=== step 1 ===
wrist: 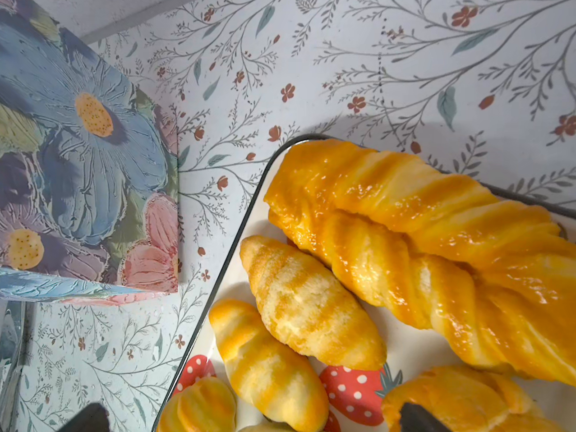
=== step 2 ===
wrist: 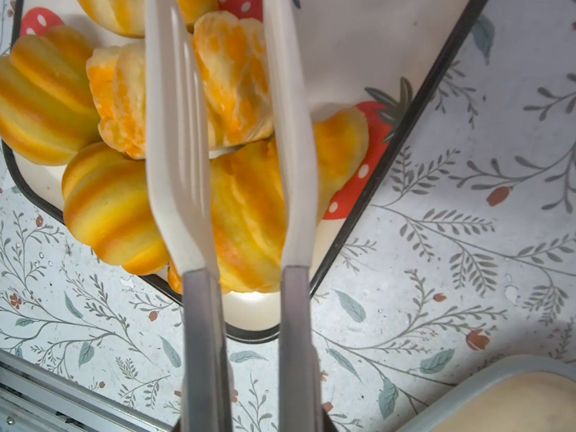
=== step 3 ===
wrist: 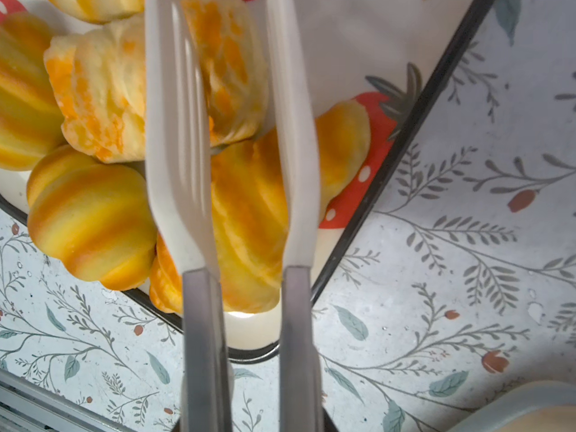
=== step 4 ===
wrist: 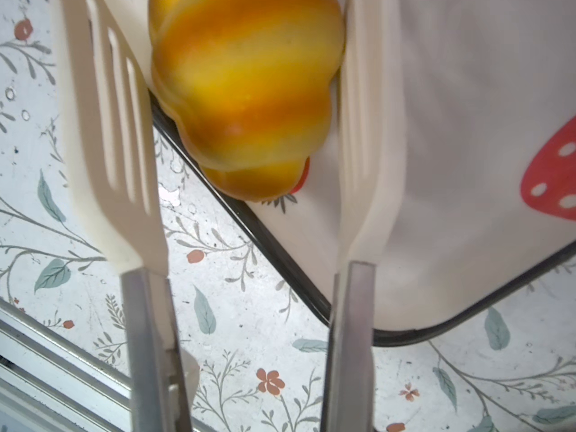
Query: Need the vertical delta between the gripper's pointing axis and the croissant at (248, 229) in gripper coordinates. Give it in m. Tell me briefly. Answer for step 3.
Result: 0.036 m up in the wrist view.
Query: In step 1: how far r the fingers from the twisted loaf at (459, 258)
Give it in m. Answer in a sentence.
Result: I'd put it at 0.157 m.
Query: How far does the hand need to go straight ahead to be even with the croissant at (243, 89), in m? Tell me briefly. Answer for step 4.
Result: Around 0.037 m forward.
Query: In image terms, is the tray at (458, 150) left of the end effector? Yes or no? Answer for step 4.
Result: No
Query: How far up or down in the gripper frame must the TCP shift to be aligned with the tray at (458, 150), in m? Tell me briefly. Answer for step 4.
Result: A correction of 0.066 m up.
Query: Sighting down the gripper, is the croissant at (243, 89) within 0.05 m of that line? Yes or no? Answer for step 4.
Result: No
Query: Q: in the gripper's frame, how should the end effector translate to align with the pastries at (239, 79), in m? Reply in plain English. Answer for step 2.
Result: 0.009 m to the left and 0.092 m up, then it's aligned.
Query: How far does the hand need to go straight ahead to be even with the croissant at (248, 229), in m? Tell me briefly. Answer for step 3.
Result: About 0.062 m.
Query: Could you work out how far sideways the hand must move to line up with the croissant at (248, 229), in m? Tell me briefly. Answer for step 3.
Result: 0.004 m to the left, approximately.
